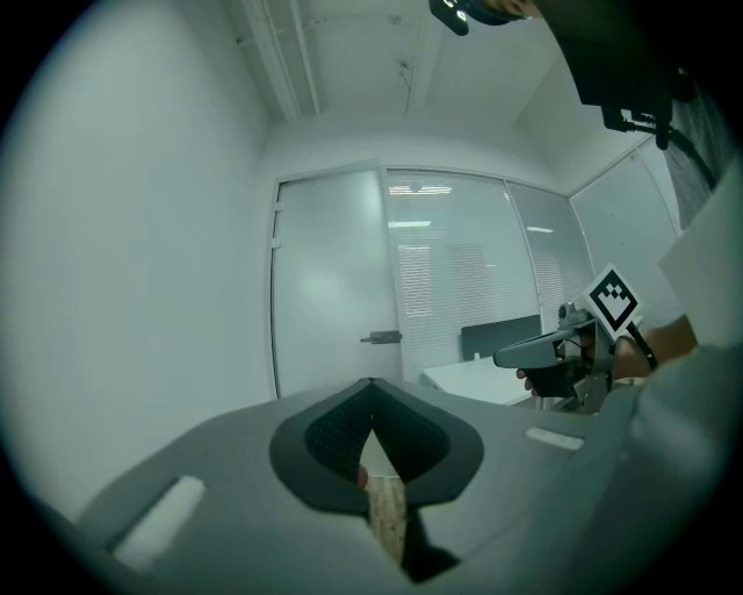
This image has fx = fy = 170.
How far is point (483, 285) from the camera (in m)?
1.145
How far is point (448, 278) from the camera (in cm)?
115.4
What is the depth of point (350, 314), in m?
1.131
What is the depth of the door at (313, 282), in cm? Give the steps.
Real size ≈ 85.8 cm
Edge pixels: (271, 287), (392, 275)
Apparent size = sqrt((392 - 271)^2 + (287 - 275)^2) = 122 px
Depth = focal length * real size / apparent size = 170 * 85.8 / 122 = 119.6 cm
